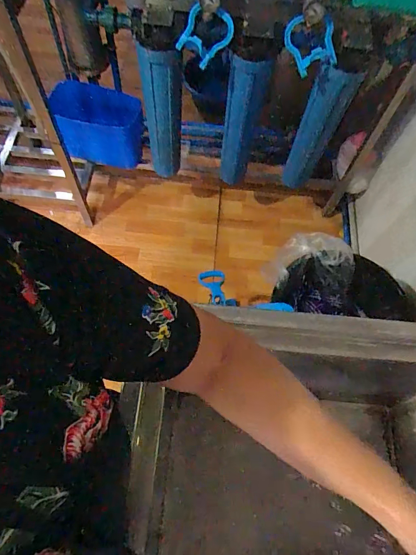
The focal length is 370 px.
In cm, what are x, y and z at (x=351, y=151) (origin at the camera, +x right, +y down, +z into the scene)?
(54.6, -48.0, 140.8)

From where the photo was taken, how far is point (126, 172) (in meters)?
1.60

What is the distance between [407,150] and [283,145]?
43.7 centimetres

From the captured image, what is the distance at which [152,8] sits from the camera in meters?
0.92

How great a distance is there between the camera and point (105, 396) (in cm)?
29.2

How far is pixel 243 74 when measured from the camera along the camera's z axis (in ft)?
3.46

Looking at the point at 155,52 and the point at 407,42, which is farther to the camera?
the point at 407,42

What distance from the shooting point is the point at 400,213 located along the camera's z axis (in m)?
1.23

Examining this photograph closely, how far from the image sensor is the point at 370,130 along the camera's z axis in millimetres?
1324

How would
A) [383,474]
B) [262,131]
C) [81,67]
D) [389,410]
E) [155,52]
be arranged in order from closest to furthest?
[383,474], [389,410], [155,52], [81,67], [262,131]

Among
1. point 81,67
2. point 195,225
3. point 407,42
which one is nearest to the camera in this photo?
point 407,42

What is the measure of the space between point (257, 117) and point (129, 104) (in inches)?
17.67

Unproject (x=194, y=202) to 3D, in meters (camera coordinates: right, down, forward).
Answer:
(-0.059, -0.330, 1.636)

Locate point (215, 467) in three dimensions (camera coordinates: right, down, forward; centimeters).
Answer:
(1.6, 41.0, 79.8)

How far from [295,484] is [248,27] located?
3.494 ft

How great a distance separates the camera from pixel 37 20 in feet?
6.77

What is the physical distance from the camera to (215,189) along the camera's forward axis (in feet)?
5.43

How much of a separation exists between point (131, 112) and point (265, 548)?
50.81 inches

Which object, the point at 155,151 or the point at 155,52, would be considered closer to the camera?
the point at 155,52

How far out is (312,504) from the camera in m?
0.74

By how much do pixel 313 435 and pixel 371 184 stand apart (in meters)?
1.35

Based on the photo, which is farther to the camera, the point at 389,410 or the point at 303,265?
the point at 303,265

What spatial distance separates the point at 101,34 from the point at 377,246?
3.720 feet
